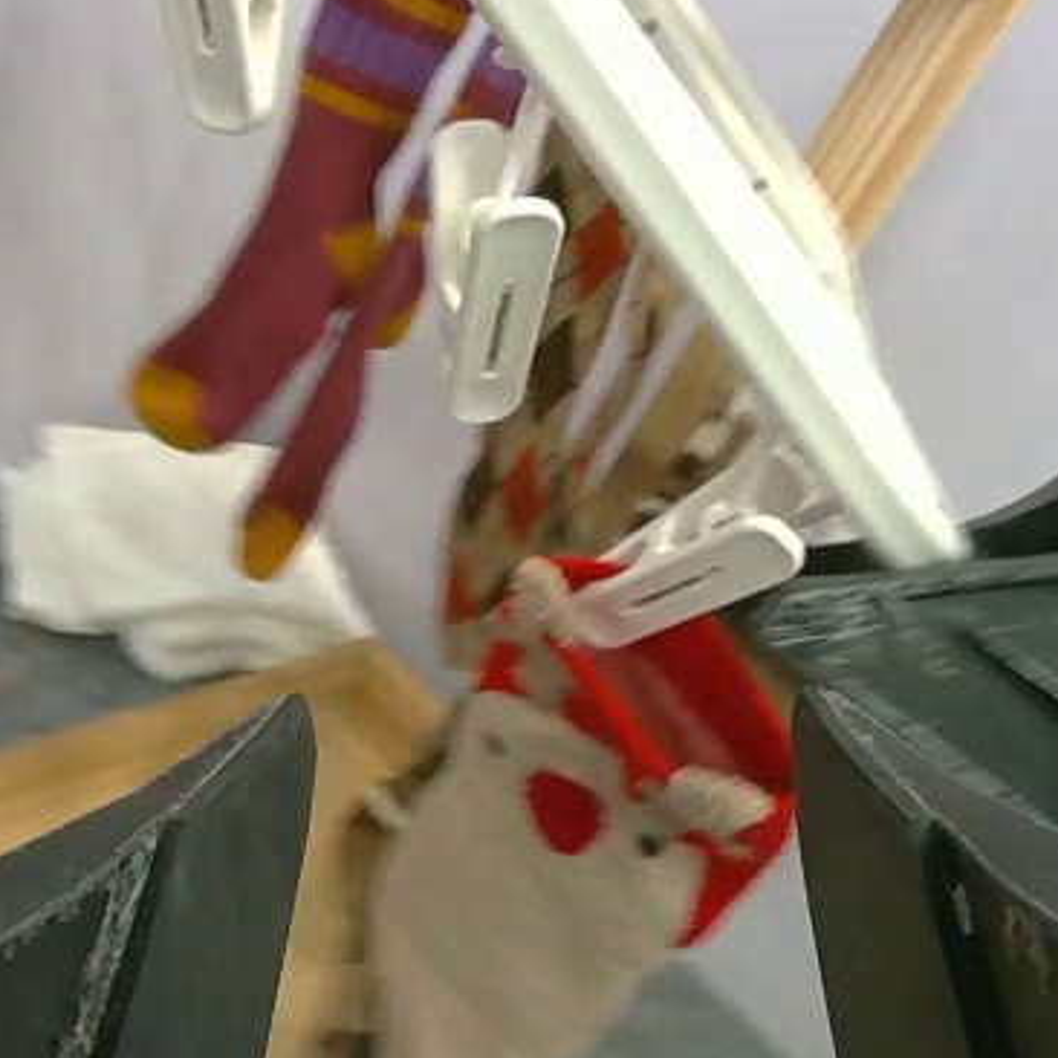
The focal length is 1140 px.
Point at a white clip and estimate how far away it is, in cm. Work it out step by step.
Location: (495, 244)
Edge pixels: (497, 125), (497, 417)
Span in pixels = 417 - 125 = 292 px
Real span: about 5.0 cm
Depth = focal length * real span / span in pixels = 1140 * 5.0 / 292 = 19.5 cm
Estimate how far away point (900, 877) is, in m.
0.102
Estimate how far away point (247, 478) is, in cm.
84.0
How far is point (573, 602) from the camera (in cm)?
21.4
